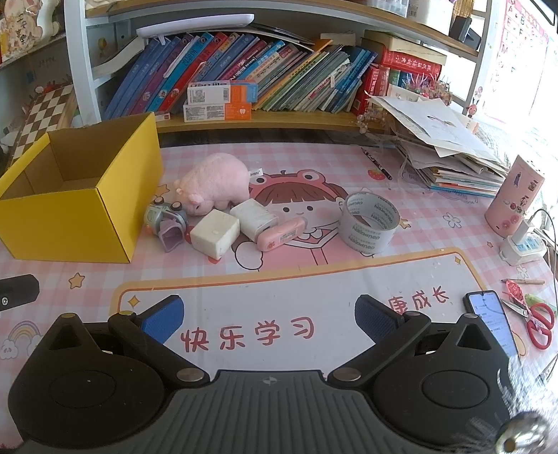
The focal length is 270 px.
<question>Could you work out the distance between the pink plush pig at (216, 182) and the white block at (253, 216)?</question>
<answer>7 centimetres.</answer>
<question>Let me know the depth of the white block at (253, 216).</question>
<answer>34 centimetres.</answer>
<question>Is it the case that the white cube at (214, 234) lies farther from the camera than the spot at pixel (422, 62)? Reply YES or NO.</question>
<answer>NO.</answer>
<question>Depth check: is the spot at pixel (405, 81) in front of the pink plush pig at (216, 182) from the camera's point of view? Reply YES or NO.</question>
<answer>NO.</answer>
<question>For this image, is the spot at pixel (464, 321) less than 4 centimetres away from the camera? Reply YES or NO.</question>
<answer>NO.</answer>
